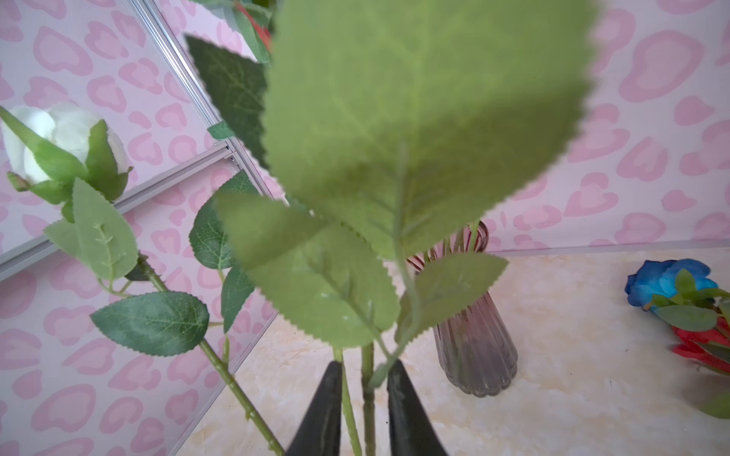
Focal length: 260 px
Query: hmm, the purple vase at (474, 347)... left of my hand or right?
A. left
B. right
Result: B. right
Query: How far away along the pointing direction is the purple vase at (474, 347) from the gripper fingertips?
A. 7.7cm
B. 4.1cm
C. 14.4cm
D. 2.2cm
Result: C. 14.4cm
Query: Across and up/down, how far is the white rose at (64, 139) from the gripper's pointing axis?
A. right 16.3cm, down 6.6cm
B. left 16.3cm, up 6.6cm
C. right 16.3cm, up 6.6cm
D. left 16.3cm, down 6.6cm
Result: B. left 16.3cm, up 6.6cm
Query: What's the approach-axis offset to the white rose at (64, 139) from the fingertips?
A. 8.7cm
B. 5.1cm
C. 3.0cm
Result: A. 8.7cm
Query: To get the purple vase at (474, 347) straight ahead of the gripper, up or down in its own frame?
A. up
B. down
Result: B. down
